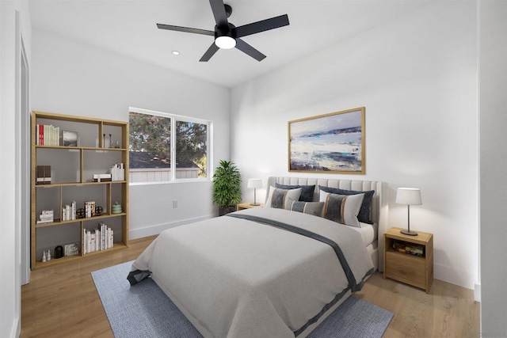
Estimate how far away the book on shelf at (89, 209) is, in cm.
310.0
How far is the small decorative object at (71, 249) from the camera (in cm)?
302.3
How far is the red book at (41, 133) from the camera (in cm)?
270.7
